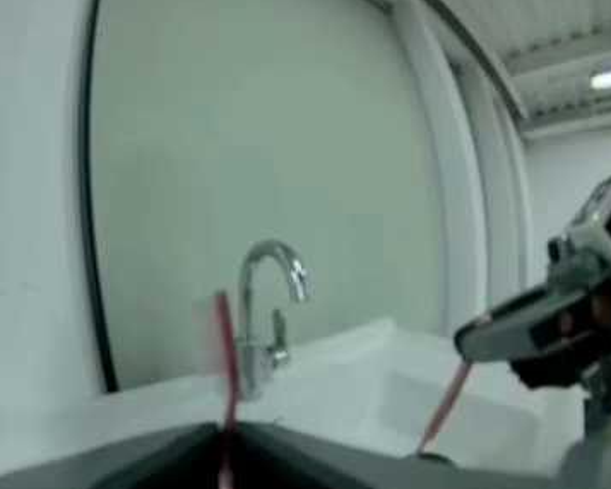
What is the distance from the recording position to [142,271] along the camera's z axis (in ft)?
1.39

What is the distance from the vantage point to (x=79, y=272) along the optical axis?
324mm

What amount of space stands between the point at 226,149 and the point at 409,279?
0.83 metres

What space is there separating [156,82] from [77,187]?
31.1 cm

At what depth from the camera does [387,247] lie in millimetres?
960

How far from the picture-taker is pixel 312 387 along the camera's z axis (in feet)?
1.42

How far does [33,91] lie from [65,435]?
21.42 inches

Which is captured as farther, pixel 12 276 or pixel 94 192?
pixel 94 192

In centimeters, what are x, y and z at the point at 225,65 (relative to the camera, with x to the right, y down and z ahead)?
(-18.0, -48.8, 62.3)

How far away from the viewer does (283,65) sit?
2.494ft

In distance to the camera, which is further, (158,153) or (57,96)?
(158,153)

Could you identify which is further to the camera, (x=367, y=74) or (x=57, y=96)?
(x=367, y=74)

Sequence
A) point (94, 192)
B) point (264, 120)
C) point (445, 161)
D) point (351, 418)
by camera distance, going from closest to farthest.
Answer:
point (94, 192) < point (351, 418) < point (264, 120) < point (445, 161)

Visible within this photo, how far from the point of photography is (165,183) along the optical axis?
47.8 cm

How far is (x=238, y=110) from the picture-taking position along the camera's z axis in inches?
24.61

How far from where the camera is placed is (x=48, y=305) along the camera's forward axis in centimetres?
23.2

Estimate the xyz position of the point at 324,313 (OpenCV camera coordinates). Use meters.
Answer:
(0.057, 0.191, 0.722)

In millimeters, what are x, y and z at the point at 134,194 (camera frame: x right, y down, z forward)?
(-323, -113, 432)

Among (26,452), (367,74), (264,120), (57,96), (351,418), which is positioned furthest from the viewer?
(367,74)

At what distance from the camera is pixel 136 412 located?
276 mm

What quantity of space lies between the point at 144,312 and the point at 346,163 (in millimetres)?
739

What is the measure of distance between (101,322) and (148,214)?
0.761 ft

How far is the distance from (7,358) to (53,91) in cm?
42.6
